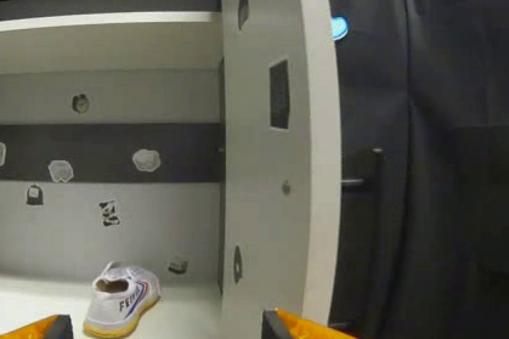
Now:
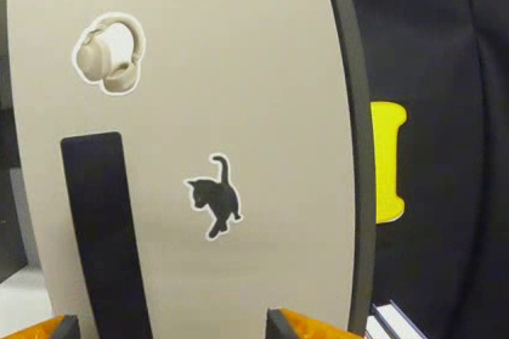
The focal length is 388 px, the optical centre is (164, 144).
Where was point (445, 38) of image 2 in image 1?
[379, 99]
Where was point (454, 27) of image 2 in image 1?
[390, 90]
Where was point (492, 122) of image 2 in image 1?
[416, 178]
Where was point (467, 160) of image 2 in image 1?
[388, 212]
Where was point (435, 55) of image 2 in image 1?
[367, 114]
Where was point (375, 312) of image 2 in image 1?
hidden
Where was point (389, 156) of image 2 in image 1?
hidden
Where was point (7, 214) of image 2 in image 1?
out of view
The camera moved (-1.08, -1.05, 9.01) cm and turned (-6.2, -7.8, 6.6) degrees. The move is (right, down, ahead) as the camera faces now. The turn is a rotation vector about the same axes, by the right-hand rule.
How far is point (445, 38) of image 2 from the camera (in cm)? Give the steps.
Same point in image 1: (379, 99)
Lens distortion: too large to triangulate
Depth by eye: about 79.8 cm
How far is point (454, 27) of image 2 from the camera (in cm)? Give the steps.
Same point in image 1: (390, 90)
Lens distortion: too large to triangulate
Depth by eye: about 79.1 cm
